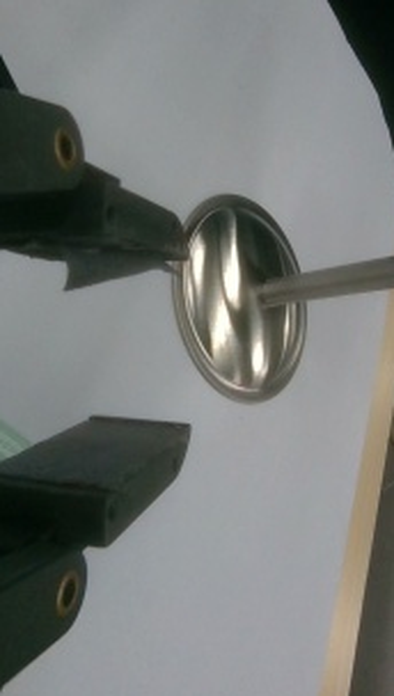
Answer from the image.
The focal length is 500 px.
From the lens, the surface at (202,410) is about 31.5cm away.
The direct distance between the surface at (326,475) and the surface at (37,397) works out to 26.1cm.
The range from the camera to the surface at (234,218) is 34.3cm.
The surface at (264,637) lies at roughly 34.0cm from the camera.
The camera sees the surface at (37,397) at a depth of 23.6cm.
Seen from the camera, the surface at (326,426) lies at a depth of 41.6cm.
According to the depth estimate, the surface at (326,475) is 41.1cm from the camera.
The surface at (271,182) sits 39.1cm from the camera.
